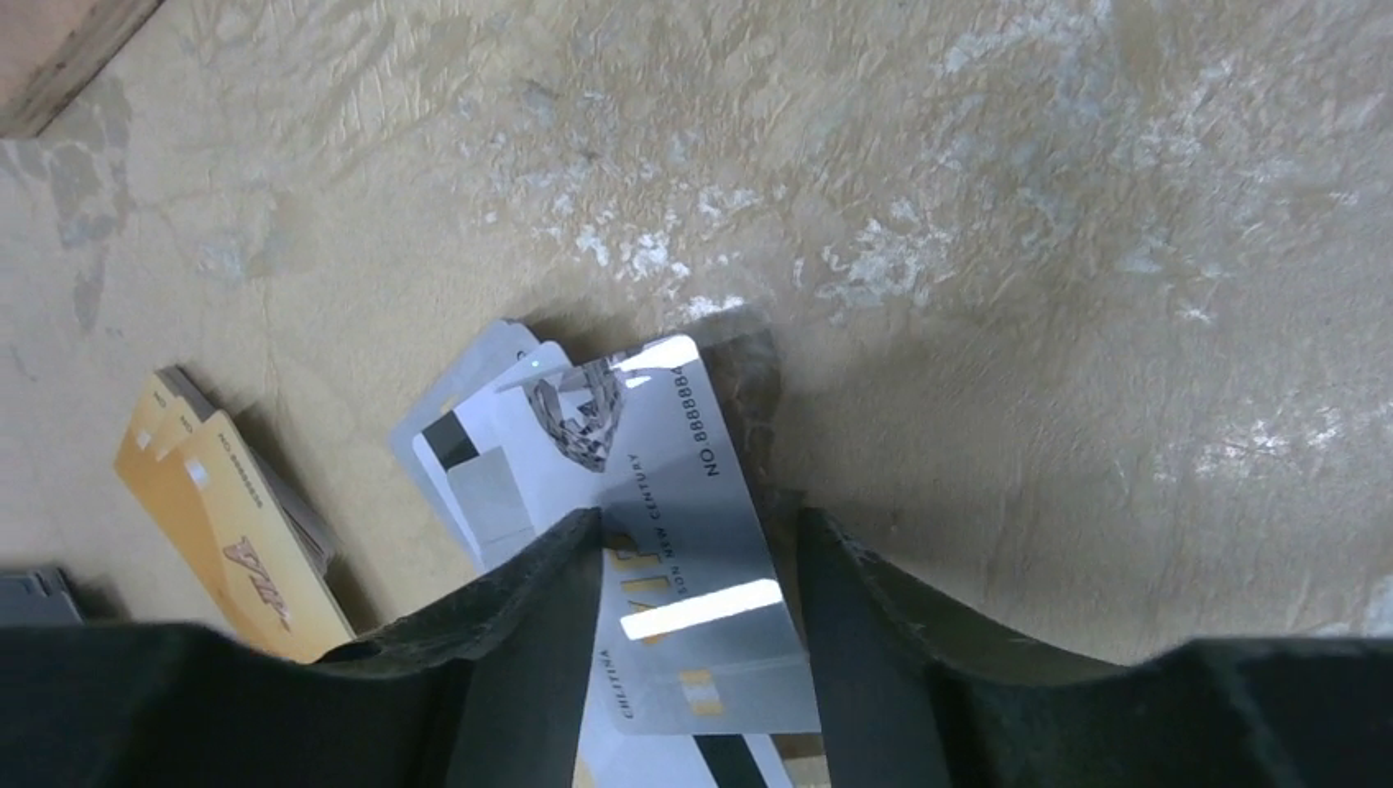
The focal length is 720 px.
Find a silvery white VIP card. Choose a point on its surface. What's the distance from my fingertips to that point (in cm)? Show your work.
Where the fingertips would meet: at (700, 530), depth ≈ 14.8 cm
Silvery white VIP card: at (611, 427), depth ≈ 14.4 cm
Ahead = object depth - fingertip depth = 14.4 - 14.8 = -0.4 cm
Right of the fingertips ≈ -1.8 cm
Down from the fingertips ≈ -2.1 cm
Distance = √(ahead² + right² + down²) = √((-0.4)² + (-1.8)² + (-2.1)²) = 2.8 cm
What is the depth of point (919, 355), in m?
0.134
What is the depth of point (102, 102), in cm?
21.0
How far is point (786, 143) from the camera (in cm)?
13.3
